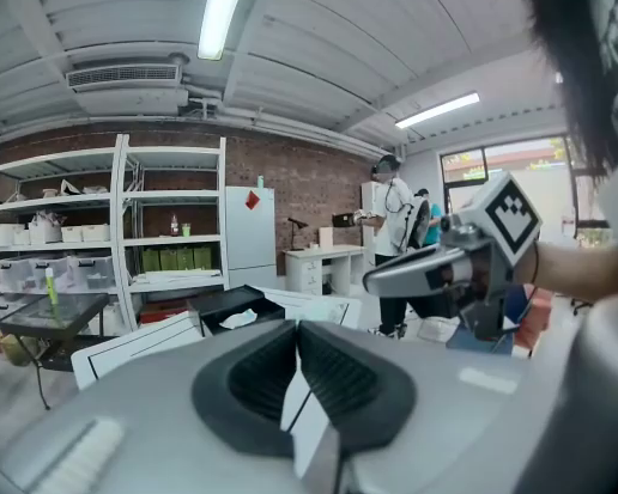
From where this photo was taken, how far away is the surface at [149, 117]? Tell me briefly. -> 1.40 m, roughly.
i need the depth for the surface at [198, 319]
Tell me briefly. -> Roughly 0.47 m.
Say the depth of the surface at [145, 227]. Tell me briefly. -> That's 1.70 m.
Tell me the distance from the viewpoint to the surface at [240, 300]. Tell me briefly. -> The surface at [240, 300] sits about 0.59 m away.
